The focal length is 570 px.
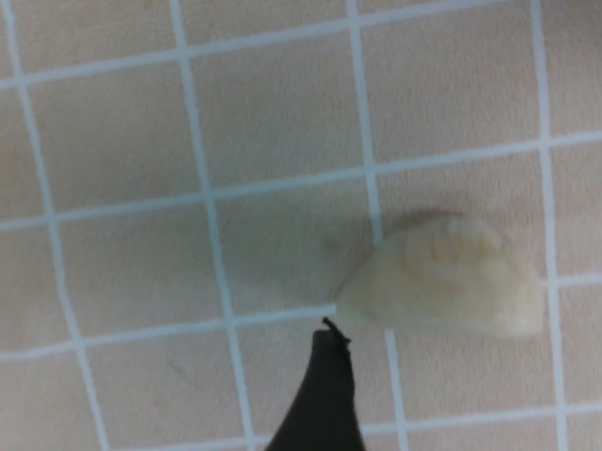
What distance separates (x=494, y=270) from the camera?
16.0 cm

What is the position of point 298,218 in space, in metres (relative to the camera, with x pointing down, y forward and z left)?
(-0.002, 0.165, 0.001)

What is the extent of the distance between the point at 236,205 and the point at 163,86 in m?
0.039

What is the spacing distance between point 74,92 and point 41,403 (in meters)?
0.099

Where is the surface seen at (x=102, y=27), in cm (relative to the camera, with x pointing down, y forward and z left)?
(-5.5, 15.7, 5.5)

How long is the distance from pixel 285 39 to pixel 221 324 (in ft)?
0.279

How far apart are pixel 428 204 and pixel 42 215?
0.114 meters

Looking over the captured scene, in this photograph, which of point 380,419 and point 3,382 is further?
point 3,382

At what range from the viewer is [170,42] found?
157 millimetres

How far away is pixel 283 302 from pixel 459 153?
0.217 ft

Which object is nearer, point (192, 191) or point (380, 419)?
point (380, 419)

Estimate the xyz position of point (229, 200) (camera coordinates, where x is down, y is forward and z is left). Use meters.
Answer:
(-0.007, 0.164, 0.021)

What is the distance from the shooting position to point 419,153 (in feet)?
0.525

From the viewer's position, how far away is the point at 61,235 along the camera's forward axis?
16.8 centimetres

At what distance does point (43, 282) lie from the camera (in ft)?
0.563

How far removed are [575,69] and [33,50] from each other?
149 mm

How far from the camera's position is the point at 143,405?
17.8 cm

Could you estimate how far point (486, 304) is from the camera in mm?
161

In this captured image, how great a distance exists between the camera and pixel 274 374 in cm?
17.4

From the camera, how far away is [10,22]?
15.8 centimetres
